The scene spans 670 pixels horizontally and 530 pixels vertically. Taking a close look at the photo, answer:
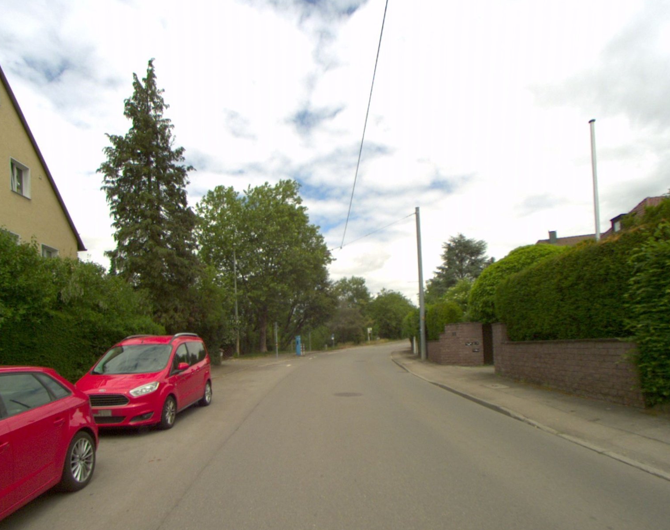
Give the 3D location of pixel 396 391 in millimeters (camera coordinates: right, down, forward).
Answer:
(1907, 4023, 12495)

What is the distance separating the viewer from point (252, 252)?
31854 mm

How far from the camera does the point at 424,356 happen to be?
77.2 ft

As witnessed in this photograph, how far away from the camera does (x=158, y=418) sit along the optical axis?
6229 millimetres

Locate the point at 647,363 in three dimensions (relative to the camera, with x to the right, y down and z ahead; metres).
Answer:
(5.12, 1.66, 6.91)

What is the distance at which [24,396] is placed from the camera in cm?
350

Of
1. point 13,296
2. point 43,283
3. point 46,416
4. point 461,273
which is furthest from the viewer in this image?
point 461,273

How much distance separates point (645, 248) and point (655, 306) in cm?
123

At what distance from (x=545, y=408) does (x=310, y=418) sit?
5.09 m

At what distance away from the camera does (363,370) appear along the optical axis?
67.8ft

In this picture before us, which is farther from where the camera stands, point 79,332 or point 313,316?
point 313,316

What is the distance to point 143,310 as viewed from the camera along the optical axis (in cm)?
1454

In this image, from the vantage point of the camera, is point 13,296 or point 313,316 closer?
point 13,296

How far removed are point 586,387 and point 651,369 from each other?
179 cm

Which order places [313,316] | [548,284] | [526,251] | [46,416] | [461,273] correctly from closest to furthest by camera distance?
1. [46,416]
2. [548,284]
3. [526,251]
4. [313,316]
5. [461,273]

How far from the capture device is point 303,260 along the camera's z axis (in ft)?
109

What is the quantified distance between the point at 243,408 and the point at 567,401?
7525mm

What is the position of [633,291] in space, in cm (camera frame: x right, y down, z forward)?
(507, 52, 741)

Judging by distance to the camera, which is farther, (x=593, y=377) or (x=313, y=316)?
(x=313, y=316)

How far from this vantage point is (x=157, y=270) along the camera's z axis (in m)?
15.4

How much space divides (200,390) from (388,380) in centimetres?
939

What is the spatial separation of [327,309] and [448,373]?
105ft

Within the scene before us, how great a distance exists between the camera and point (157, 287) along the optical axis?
17109 mm
